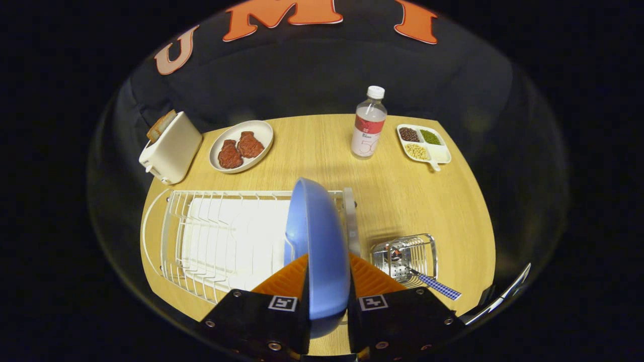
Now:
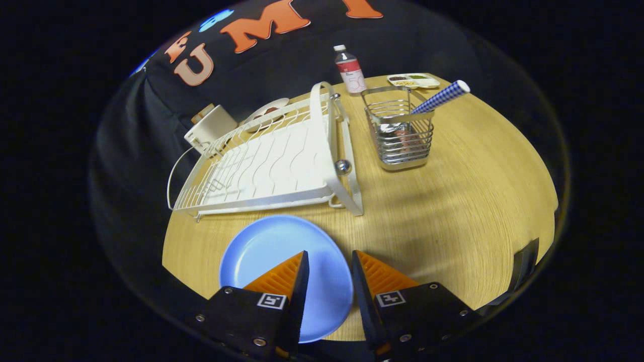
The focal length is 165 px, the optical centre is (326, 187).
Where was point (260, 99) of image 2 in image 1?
[234, 105]
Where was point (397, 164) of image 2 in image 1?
hidden
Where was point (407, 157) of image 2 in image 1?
hidden
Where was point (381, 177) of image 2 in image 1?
hidden
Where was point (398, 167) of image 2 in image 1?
hidden
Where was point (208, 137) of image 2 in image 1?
[168, 168]
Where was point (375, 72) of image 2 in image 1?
hidden
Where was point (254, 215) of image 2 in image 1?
hidden
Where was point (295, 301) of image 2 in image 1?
on the gripper
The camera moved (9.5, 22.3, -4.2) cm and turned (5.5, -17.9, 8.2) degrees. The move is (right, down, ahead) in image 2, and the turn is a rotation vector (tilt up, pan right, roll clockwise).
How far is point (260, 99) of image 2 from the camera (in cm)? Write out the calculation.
In image 1: (234, 105)
Lens distortion: too large to triangulate
Estimated depth ≈ 62.2 cm
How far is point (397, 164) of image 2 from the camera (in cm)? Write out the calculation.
In image 1: hidden, so can't triangulate
Estimated depth ≈ 18.8 cm
